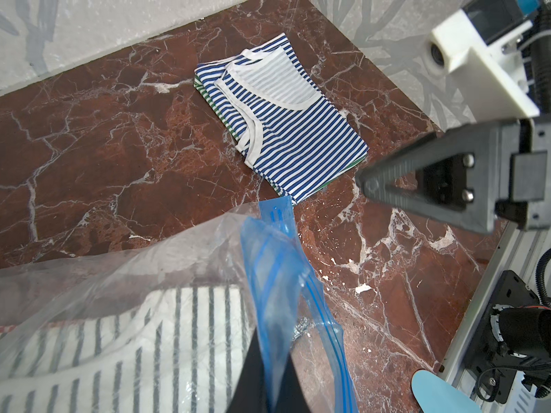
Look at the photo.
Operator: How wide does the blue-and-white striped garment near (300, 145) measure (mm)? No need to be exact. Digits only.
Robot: 269
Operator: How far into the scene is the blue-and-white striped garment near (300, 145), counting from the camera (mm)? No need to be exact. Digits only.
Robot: 398
